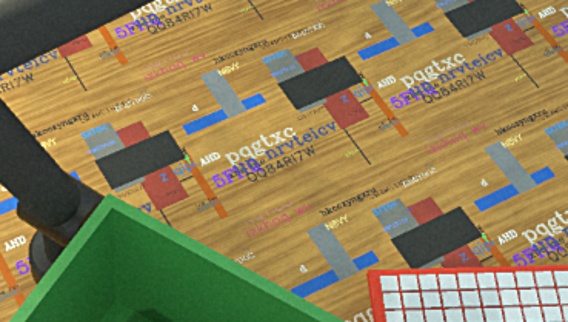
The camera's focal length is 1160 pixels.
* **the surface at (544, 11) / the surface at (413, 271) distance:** 15.6 in
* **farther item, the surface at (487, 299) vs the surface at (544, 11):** The surface at (544, 11)
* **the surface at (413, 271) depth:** 44.7 in
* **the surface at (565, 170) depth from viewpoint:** 48.9 in
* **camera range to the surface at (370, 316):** 44.0 in
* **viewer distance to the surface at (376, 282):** 44.2 in
